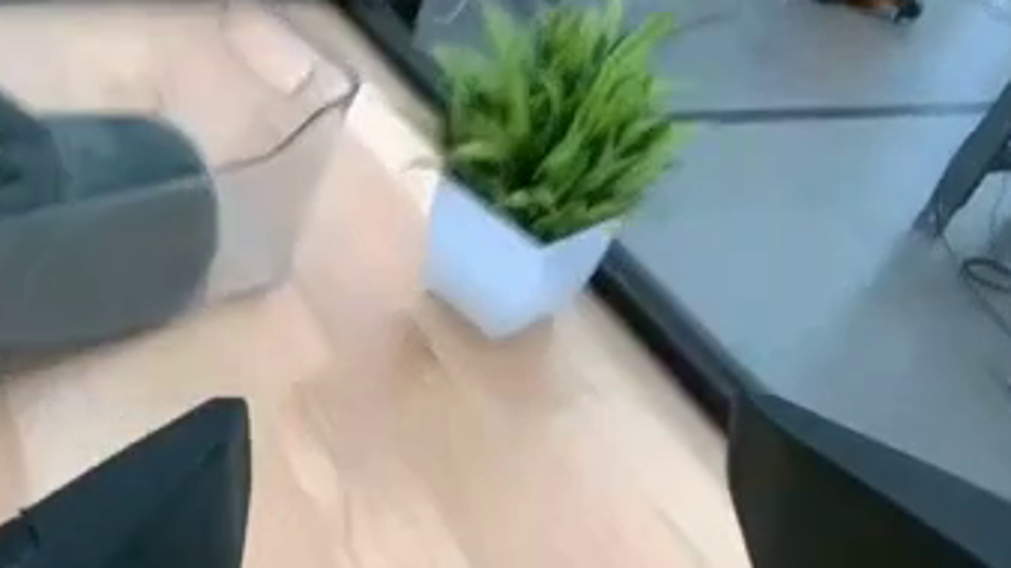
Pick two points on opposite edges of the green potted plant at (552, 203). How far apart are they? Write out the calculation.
Physical size ≈ 14.5 cm
Edges: (545, 316), (567, 6)
Size in pixels = √((567 - 545)² + (316 - 6)²) = 311 px
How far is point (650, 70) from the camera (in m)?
0.414
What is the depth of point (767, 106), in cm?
298.4
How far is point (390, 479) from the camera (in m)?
0.394
